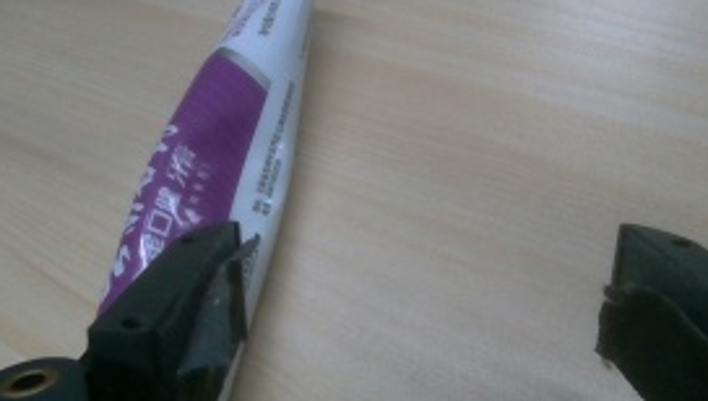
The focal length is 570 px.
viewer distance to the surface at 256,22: 7in
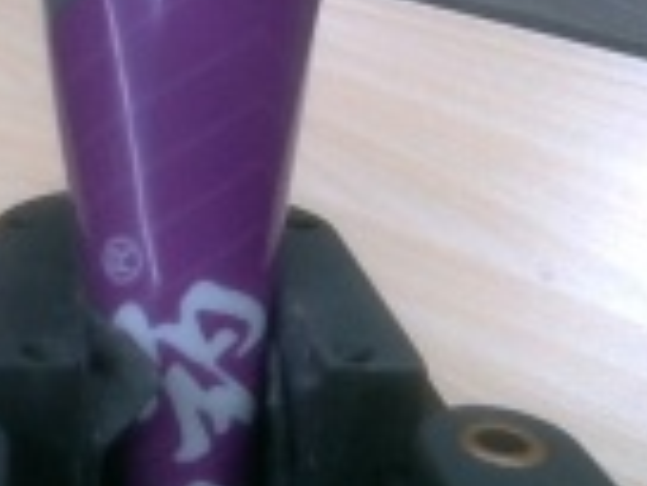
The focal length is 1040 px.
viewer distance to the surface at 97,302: 3in
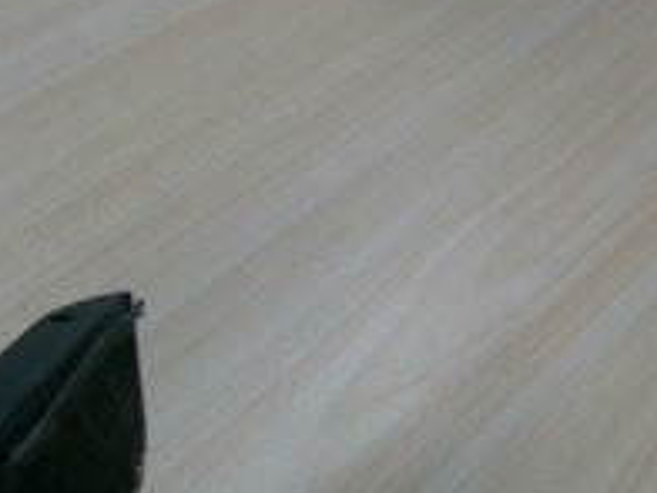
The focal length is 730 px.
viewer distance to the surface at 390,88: 8in
